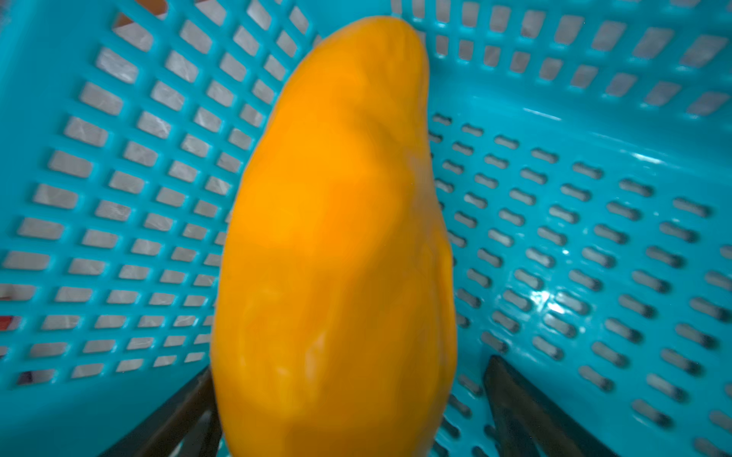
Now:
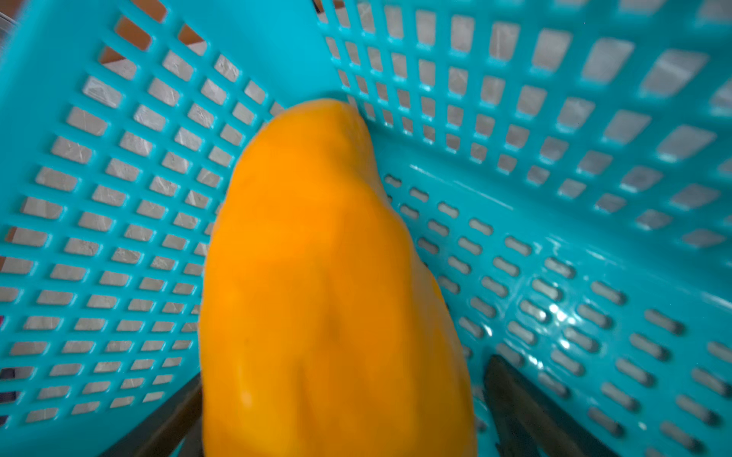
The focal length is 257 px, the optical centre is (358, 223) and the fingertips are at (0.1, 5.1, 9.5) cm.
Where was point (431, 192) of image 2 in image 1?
[483, 129]
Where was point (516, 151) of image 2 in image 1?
[602, 55]
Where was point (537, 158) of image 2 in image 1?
[628, 61]
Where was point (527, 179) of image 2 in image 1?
[602, 96]
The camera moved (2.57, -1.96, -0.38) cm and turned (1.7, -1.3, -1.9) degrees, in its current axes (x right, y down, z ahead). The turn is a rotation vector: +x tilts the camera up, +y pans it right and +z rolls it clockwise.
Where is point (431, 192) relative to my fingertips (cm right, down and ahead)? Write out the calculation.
Same point in image 1: (483, 129)
Lens distortion: small
Without the rotation = (483, 129) rotated by (-1.7, 1.3, 1.9) degrees = (492, 141)
Shift in x = 492 - 431 = 61 px
Pixels from centre = 492 - 358 = 134 px
Depth = (focal length * move right - pixels from centre * move ahead) / shift = (257 * 2.57 - 134 * (-0.38)) / 61 = (660.49 - (-50.92)) / 61 = 711.41 / 61 = 11.7 cm
Right of the camera = (x - centre x) * depth / focal length = (431 - 358) * 11.7 / 257 = 3.3 cm
Down from the camera = (y - centre y) * depth / focal length = (192 - 223) * 11.7 / 257 = -1.4 cm
Offset = (right, down, depth) - fingertips = (3.3, -1.4, 11.7) - (0.1, 5.1, 9.5) = (3.2, -6.5, 2.2) cm
Between the fingers? no
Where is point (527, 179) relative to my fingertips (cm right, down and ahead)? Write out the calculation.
Same point in image 1: (602, 96)
Lens distortion: small
Without the rotation = (602, 96) rotated by (-1.7, 1.3, 1.9) degrees = (614, 111)
Shift in x = 614 - 527 = 87 px
Pixels from centre = 614 - 358 = 256 px
Depth = (focal length * move right - pixels from centre * move ahead) / shift = (257 * 2.57 - 256 * (-0.38)) / 87 = (660.49 - (-97.28)) / 87 = 757.77 / 87 = 8.7 cm
Right of the camera = (x - centre x) * depth / focal length = (527 - 358) * 8.7 / 257 = 5.7 cm
Down from the camera = (y - centre y) * depth / focal length = (179 - 223) * 8.7 / 257 = -1.5 cm
Offset = (right, down, depth) - fingertips = (5.7, -1.5, 8.7) - (0.1, 5.1, 9.5) = (5.6, -6.6, -0.8) cm
Between the fingers? no
